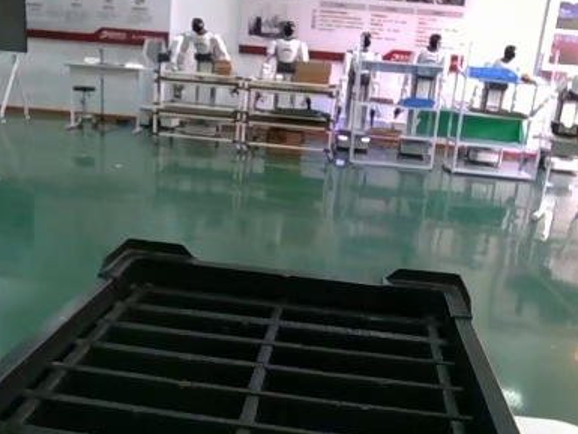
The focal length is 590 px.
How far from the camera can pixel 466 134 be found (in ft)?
19.47

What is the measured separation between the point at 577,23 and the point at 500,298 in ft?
14.03

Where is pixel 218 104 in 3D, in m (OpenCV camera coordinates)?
(-0.759, -1.203, 6.383)

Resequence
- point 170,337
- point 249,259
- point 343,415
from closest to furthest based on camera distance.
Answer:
point 343,415 → point 170,337 → point 249,259

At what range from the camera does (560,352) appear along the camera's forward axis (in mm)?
2616

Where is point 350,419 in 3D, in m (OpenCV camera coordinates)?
(0.042, 0.138, 0.393)

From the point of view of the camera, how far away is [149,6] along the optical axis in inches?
259.11

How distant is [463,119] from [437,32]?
111.5 cm

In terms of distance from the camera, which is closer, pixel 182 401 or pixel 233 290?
pixel 182 401

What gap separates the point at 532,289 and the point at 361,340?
10.273ft

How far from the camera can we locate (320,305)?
555 millimetres

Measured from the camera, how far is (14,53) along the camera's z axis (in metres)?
6.61

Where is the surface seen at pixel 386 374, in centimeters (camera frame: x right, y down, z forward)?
(7.7, 12.4, 45.9)

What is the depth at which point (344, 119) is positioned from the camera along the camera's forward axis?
6325 millimetres

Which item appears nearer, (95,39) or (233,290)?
(233,290)

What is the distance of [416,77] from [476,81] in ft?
2.01

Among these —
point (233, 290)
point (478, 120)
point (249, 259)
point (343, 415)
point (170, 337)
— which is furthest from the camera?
point (478, 120)

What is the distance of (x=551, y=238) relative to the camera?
172.25 inches

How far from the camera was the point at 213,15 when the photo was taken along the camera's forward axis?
21.595ft

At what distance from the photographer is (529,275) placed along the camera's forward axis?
3531 millimetres

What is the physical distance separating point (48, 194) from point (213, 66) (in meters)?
2.69

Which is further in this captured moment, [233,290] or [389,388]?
[233,290]

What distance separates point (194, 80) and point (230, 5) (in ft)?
3.28
